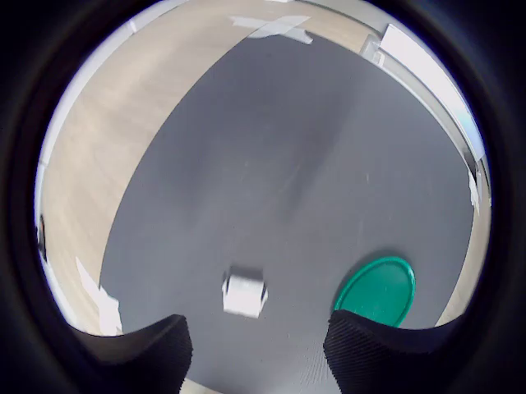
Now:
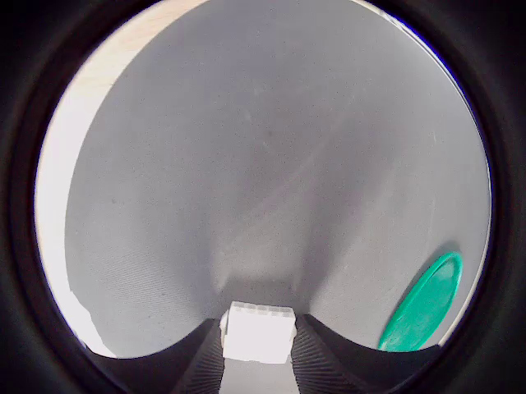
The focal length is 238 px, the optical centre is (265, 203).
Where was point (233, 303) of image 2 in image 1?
[232, 275]
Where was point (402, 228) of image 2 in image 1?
[331, 238]
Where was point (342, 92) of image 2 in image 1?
[293, 160]
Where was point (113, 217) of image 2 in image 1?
[162, 229]
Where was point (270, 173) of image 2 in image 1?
[251, 208]
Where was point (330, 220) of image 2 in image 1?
[282, 232]
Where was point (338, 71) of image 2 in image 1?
[292, 144]
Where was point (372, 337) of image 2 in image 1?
[323, 313]
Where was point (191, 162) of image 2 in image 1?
[212, 201]
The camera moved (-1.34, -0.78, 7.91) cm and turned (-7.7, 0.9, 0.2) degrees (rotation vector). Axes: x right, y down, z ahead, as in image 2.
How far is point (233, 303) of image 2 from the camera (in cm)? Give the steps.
Same point in image 1: (232, 275)
Lens distortion: too large to triangulate
Depth ≈ 7.7 cm
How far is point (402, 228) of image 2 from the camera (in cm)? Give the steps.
Same point in image 1: (331, 238)
Lens distortion: too large to triangulate
Depth ≈ 7.9 cm
